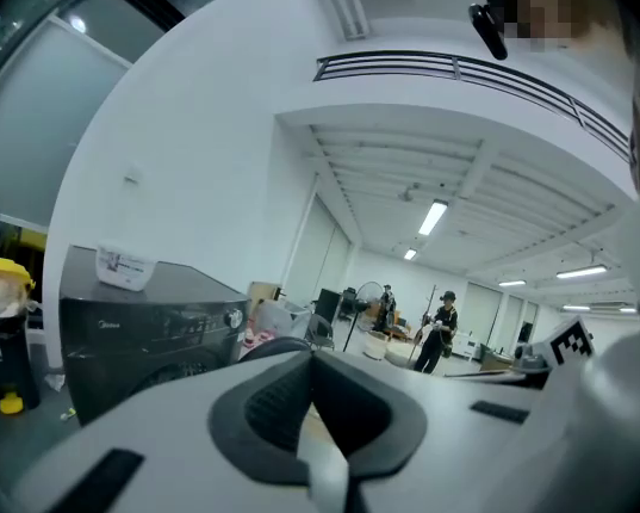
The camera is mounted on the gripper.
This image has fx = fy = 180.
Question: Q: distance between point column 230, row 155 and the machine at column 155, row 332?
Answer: ~1.375 m

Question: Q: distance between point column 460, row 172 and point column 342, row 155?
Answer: ~1.472 m

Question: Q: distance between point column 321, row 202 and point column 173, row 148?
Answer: ~2.554 m

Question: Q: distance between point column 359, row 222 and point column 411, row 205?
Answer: ~1.749 m

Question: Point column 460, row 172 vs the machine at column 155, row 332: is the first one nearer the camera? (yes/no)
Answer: no

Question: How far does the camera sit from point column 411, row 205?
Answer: ~2.868 m

